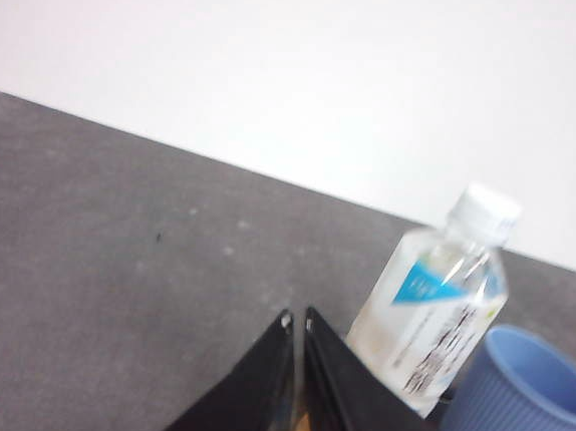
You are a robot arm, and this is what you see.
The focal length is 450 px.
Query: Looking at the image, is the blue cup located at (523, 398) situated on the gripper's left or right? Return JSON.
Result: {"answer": "right"}
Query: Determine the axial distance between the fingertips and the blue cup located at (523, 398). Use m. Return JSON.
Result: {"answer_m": 0.122}
